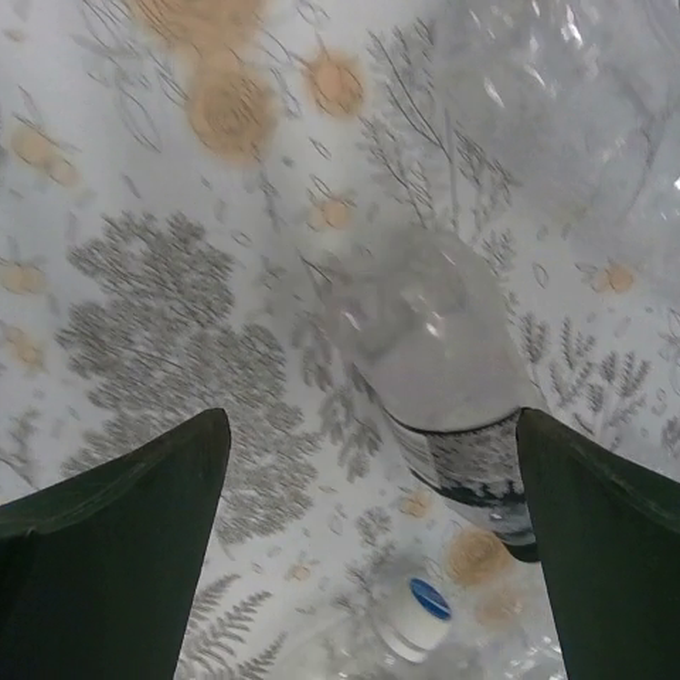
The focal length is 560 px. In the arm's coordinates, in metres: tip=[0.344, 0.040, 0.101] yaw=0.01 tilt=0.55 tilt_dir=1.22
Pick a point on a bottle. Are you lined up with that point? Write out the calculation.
Bottle: at (420, 315)
Where the gripper would land: (330, 320)
Gap right in the image ≈ 0.023 m
Gap up in the image ≈ 0.017 m
Image right, in the arm's axes = (cos(yaw), sin(yaw)) = (cos(0.01), sin(0.01)) = (1.000, 0.010)
Image up, in the arm's axes = (-sin(yaw), cos(yaw)) = (-0.010, 1.000)
Move = gap right × image right + gap up × image up = 0.023 × (1.000, 0.010) + 0.017 × (-0.010, 1.000) = (0.023, 0.017) m
Goal = tip + move = (0.344, 0.040) + (0.023, 0.017) = (0.367, 0.057) m
Distance to move = √(0.023² + 0.017²) = 0.029 m
Lined up (within 0.02 m)? 0.029 ≥ 0.02, so no
